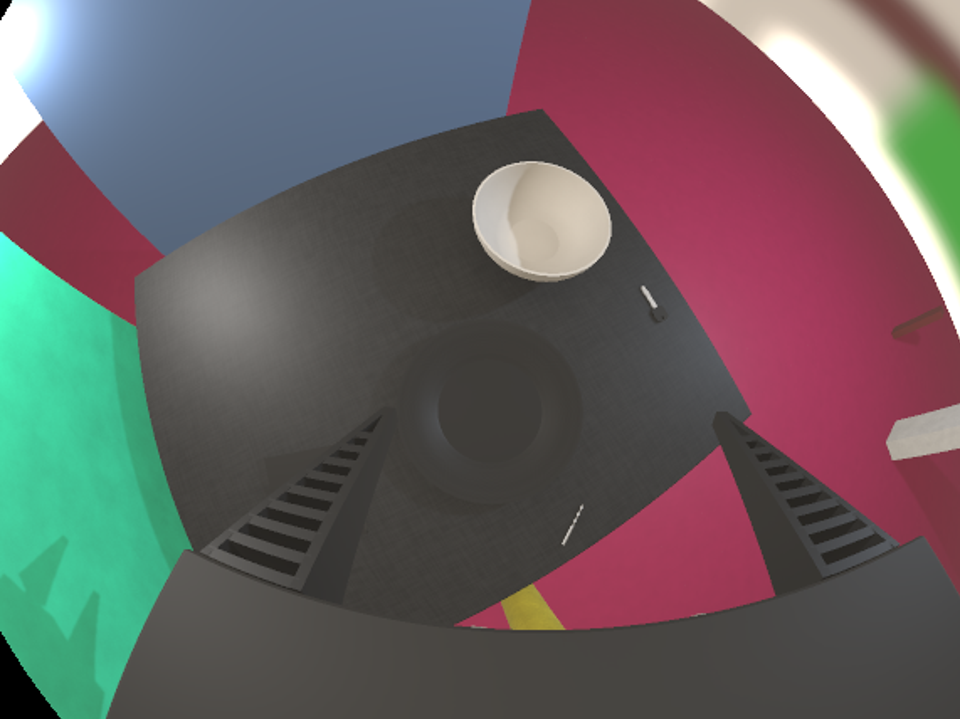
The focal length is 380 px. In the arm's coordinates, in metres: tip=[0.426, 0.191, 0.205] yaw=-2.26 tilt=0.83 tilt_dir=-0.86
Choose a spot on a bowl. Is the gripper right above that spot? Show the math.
Bowl: at (540, 220)
Where the gripper would land if it went straight down: (488, 447)
Gap right in the picture ≈ 0.051 m
Gap up in the picture ≈ 0.284 m
Picture right, in the arm's axes = (cos(yaw), sin(yaw)) = (cos(-2.26), sin(-2.26)) = (-0.636, -0.772)
Picture up, in the arm's axes = (-sin(yaw), cos(yaw)) = (0.772, -0.636)
Move = gap right · picture right + gap up · picture up = 0.051 · (-0.636, -0.772) + 0.284 · (0.772, -0.636) = (0.187, -0.220) m
Goal = tip + move = (0.426, 0.191) + (0.187, -0.220) = (0.613, -0.029) m
Distance to move = √(0.187² + (-0.220)²) = 0.289 m
Lined up (within 0.02 m)? 0.289 ≥ 0.02, so no
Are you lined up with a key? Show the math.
Key: at (658, 309)
Where the gripper would land if it went straight down: (488, 447)
Gap right in the picture ≈ 0.208 m
Gap up in the picture ≈ 0.175 m
Picture right, in the arm's axes = (cos(yaw), sin(yaw)) = (cos(-2.26), sin(-2.26)) = (-0.636, -0.772)
Picture up, in the arm's axes = (-sin(yaw), cos(yaw)) = (0.772, -0.636)
Move = gap right · picture right + gap up · picture up = 0.208 · (-0.636, -0.772) + 0.175 · (0.772, -0.636) = (0.003, -0.272) m
Goal = tip + move = (0.426, 0.191) + (0.003, -0.272) = (0.429, -0.081) m
Distance to move = √(0.003² + (-0.272)²) = 0.272 m
Lined up (within 0.02 m)? 0.272 ≥ 0.02, so no
